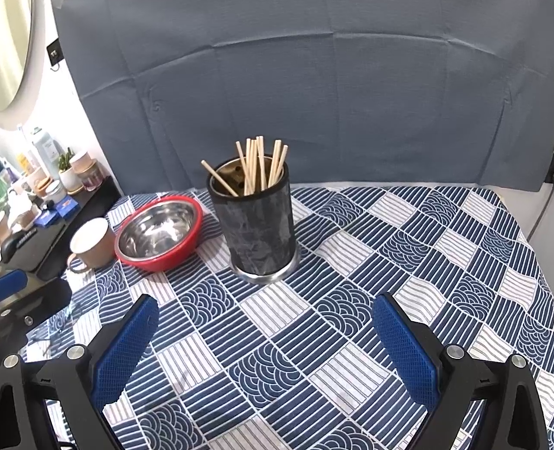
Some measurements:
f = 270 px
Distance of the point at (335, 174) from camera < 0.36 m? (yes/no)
no

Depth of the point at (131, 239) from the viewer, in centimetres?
roughly 46.0 cm

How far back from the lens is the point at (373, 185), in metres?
roughly 0.542 m

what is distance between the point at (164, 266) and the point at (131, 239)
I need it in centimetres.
roughly 11.3 cm

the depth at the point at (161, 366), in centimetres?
roughly 31.2 cm

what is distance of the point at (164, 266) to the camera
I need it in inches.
roughly 16.2 in

